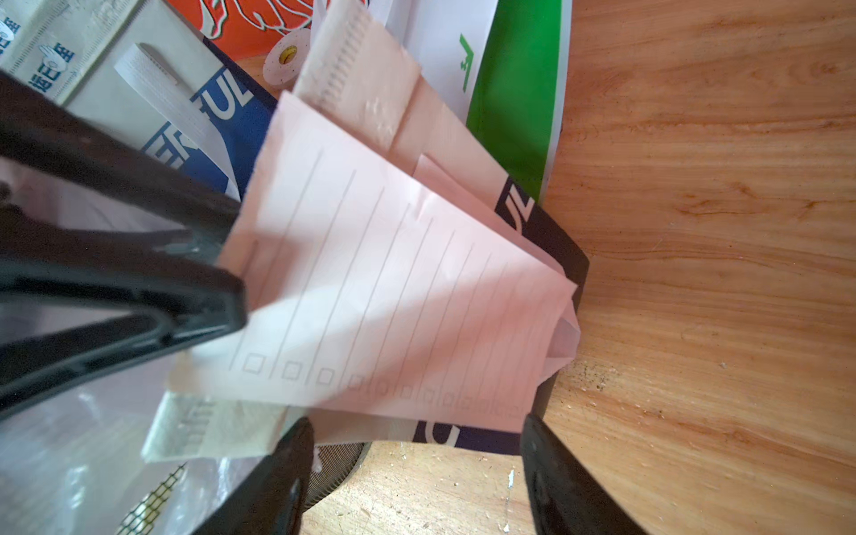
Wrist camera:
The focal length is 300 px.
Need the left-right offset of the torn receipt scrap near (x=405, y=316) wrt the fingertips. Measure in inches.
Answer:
0.2in left, roughly.
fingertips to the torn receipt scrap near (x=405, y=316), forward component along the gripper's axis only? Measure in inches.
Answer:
About 0.8in, forward only.
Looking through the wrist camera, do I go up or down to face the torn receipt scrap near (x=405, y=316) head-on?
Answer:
It has to go up to point at the torn receipt scrap near (x=405, y=316).
